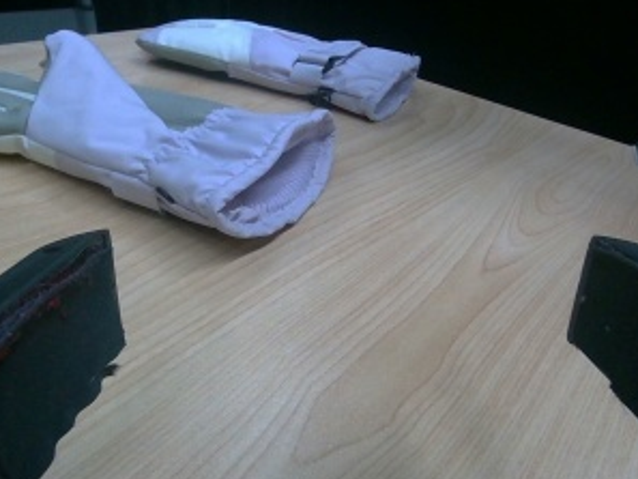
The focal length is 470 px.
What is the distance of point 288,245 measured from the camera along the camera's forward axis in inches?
8.61

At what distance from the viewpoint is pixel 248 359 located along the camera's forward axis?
0.161 meters

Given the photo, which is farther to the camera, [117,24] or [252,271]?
[117,24]

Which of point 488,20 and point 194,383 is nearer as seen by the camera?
point 194,383

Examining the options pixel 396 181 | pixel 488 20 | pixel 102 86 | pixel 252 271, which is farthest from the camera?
pixel 488 20

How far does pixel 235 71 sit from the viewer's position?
0.384 meters

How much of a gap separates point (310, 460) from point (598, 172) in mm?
293

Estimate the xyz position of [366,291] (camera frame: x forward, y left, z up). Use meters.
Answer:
(0.198, -0.020, -0.022)

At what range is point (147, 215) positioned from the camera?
8.86 inches

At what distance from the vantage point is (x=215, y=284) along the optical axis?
0.626ft

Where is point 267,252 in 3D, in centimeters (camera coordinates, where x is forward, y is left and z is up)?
(21.3, 2.4, -0.6)

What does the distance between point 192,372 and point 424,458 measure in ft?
0.254

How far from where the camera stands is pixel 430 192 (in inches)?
10.88

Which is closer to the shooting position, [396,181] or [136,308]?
[136,308]

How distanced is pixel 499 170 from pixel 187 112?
20.3 cm

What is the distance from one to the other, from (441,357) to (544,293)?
0.071m

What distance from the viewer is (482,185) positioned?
29.0 cm

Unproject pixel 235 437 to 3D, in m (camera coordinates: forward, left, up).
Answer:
(0.137, 0.025, -0.058)

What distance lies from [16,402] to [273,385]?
0.332 feet

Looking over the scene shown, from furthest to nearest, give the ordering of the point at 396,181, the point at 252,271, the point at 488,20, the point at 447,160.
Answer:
the point at 488,20 > the point at 447,160 > the point at 396,181 > the point at 252,271

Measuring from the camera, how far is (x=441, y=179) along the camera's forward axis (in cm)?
29.2

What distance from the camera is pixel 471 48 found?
0.508m
